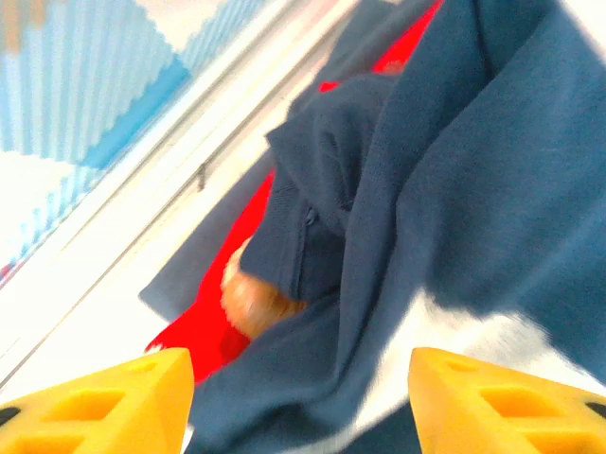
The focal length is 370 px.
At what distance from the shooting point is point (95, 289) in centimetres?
20.8

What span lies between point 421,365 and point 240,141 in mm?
171

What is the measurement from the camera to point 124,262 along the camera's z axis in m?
0.208

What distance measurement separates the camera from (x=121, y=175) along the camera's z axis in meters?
0.242

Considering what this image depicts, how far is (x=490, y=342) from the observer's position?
0.308 ft

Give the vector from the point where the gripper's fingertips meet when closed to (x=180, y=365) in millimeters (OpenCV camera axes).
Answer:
(-28, -4, -8)

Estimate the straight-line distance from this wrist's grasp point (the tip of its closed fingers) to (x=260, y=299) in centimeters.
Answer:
4.7

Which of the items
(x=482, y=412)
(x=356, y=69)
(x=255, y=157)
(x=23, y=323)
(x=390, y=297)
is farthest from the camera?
(x=23, y=323)

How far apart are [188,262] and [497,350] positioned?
0.136m

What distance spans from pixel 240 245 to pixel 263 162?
43 millimetres

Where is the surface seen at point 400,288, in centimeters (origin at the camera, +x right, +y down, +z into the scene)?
(2.4, 1.4, 8.7)

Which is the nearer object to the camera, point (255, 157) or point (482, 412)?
point (482, 412)

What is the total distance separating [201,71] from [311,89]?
97 millimetres

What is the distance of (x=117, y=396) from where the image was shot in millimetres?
69

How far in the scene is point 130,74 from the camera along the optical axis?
0.183m

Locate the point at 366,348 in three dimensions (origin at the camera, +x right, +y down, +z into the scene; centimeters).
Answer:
(1.7, 2.9, 8.9)

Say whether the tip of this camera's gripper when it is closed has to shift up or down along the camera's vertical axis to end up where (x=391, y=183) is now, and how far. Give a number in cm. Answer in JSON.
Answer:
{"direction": "up", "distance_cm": 4.6}

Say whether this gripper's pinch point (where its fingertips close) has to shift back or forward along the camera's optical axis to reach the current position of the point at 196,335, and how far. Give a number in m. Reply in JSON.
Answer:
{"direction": "forward", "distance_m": 0.049}

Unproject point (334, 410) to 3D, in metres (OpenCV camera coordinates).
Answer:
(0.009, 0.045, 0.091)

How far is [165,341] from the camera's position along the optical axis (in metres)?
0.147

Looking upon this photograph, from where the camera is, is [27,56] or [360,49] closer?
[27,56]

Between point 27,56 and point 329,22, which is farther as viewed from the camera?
point 329,22

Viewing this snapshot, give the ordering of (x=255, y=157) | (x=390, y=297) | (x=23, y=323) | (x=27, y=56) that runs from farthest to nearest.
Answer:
(x=23, y=323)
(x=255, y=157)
(x=27, y=56)
(x=390, y=297)

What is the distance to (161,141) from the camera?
0.245 meters

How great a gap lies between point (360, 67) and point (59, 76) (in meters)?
0.126

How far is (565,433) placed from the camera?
0.057 metres
